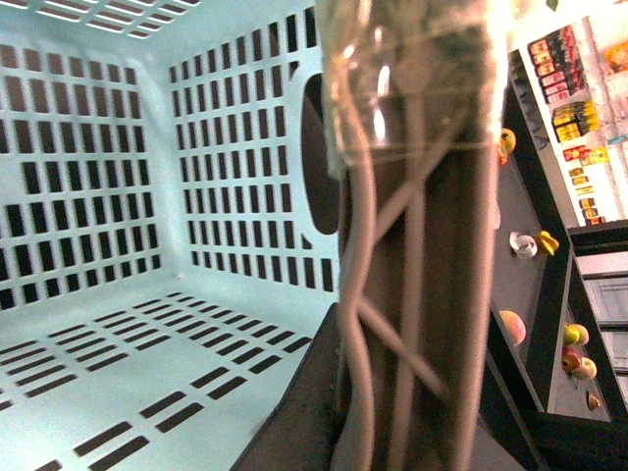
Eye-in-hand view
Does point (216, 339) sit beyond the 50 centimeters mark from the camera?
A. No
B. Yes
A. No
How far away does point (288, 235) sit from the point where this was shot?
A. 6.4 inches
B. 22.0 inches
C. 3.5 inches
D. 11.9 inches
D. 11.9 inches
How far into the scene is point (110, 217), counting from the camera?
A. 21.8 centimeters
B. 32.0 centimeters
B. 32.0 centimeters
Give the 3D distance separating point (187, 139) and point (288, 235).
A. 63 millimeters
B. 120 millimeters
B. 120 millimeters
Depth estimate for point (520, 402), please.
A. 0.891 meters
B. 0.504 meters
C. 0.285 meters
A. 0.891 meters
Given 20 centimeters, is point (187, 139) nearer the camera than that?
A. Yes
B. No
B. No
